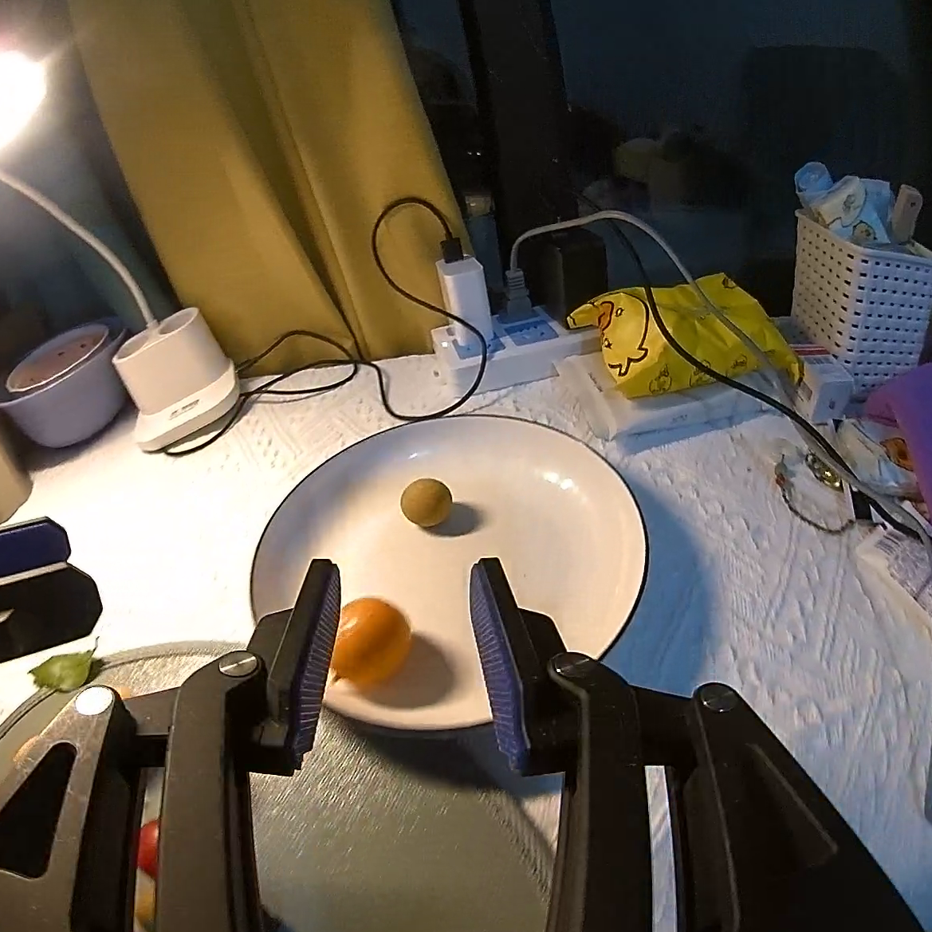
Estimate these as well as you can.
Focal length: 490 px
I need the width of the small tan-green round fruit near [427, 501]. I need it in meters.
0.026 m
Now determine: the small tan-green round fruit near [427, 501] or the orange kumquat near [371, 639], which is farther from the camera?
the small tan-green round fruit
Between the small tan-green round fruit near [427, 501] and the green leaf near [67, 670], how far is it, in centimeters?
22.7 cm
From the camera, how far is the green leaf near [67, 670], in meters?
0.206 m
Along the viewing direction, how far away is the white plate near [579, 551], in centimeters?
21.1 cm
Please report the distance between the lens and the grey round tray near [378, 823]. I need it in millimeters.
138 mm
